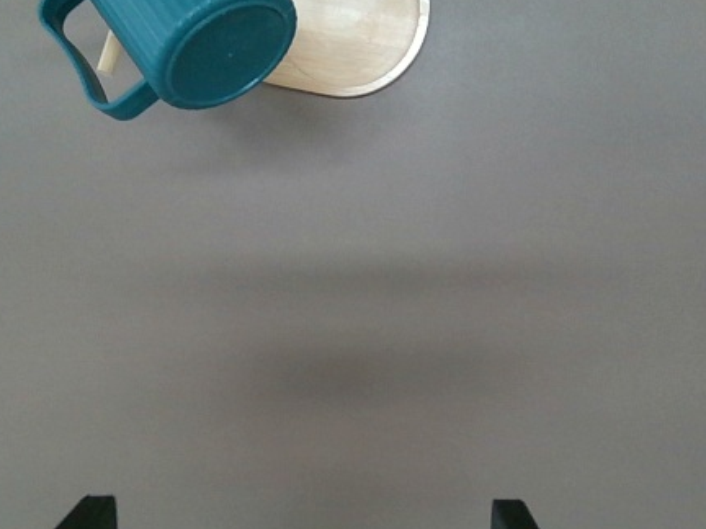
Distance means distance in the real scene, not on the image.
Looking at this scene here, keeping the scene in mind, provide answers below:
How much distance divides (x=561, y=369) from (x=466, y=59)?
11.24 inches

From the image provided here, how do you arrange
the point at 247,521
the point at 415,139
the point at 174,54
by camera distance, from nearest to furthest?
the point at 174,54 < the point at 415,139 < the point at 247,521

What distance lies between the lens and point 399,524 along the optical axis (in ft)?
2.012

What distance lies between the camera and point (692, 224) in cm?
54.2

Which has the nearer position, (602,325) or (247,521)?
(602,325)

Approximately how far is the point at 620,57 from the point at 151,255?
43.5cm

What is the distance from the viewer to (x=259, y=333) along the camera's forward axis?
0.581m

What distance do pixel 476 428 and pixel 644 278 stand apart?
0.202 meters

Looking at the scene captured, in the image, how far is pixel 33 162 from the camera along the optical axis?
559 mm

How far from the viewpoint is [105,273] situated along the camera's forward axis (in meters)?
0.577

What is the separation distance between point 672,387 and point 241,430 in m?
0.400

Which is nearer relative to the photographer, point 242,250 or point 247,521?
point 242,250

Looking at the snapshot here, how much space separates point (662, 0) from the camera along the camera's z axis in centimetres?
50.8

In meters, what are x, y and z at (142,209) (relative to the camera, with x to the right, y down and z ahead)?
(-0.187, -0.049, 0.563)

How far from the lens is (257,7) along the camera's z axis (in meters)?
0.272

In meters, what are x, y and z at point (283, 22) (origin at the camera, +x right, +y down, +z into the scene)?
(-0.032, -0.112, 0.293)

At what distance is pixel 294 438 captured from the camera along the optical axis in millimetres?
600

